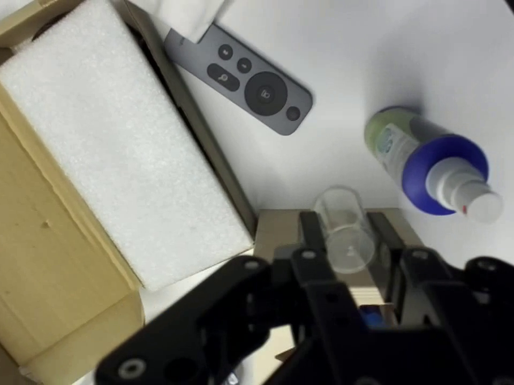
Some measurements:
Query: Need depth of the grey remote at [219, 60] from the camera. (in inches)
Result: About 13.6 inches.
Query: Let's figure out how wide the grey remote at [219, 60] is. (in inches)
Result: About 1.8 inches.
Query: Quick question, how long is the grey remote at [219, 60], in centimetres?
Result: About 11.5 centimetres.
